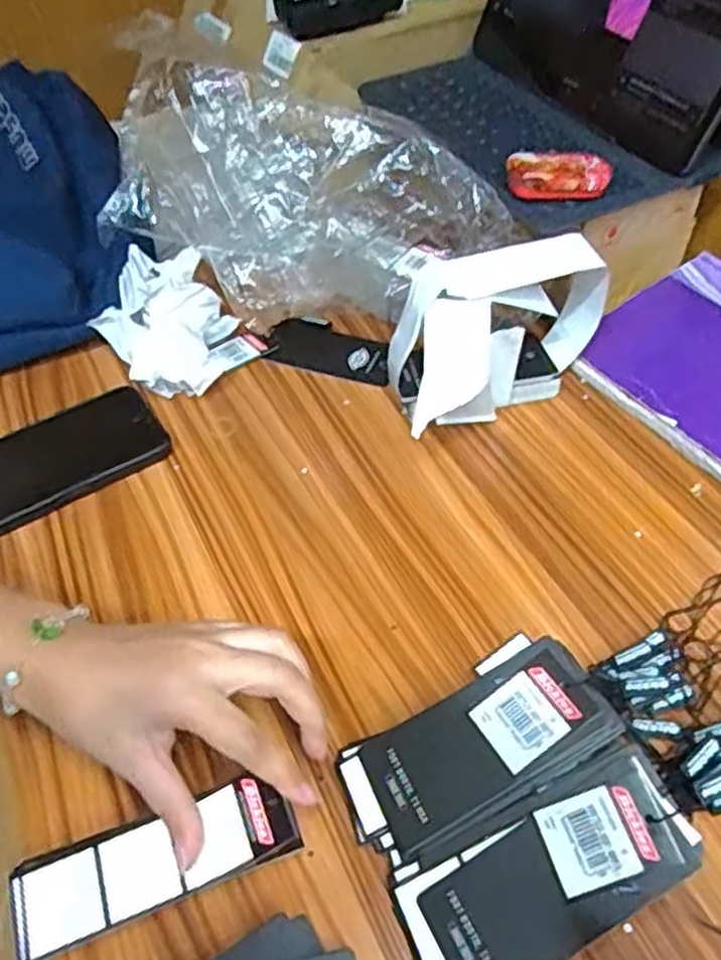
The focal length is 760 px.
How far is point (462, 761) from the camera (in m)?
0.346
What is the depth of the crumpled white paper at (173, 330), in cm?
58.4
